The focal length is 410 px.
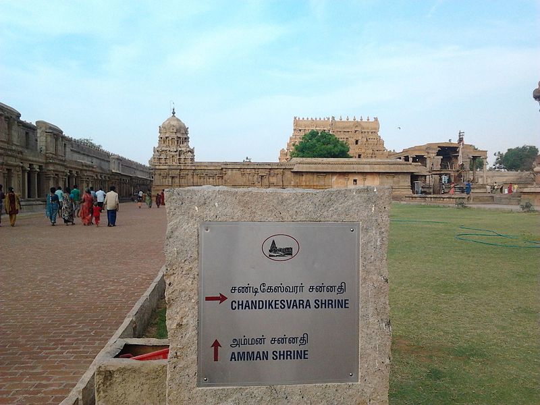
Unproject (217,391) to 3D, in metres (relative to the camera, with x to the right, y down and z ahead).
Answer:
(-0.31, 1.10, 2.41)

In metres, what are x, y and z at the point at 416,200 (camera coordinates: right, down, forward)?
(13.40, -0.15, 37.81)

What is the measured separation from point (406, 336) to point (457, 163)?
6545cm

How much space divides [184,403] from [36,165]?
27286mm

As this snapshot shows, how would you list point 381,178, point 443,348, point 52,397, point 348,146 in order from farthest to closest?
point 348,146 > point 381,178 > point 443,348 > point 52,397

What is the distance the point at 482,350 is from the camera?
4.05 m

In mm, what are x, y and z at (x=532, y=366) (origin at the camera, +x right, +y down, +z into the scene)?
(2355, 1470, 3703)

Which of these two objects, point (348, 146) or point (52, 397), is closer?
point (52, 397)

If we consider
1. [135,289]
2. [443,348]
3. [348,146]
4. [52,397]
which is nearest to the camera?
[52,397]

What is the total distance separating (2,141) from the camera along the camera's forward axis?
21.5m

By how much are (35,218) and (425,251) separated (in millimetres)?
19625

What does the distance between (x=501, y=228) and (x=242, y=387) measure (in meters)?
14.4

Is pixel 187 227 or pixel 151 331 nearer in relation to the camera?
pixel 187 227

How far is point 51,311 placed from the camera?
217 inches

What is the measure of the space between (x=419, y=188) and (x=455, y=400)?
163 ft

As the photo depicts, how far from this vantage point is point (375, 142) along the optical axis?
7281 cm

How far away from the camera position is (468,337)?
4.41 m

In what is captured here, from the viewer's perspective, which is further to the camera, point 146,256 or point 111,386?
point 146,256

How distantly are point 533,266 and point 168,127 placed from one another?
58.4m

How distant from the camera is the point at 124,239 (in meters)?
12.6

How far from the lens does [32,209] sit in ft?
78.9

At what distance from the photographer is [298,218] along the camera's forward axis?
251 cm

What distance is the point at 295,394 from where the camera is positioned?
8.05ft
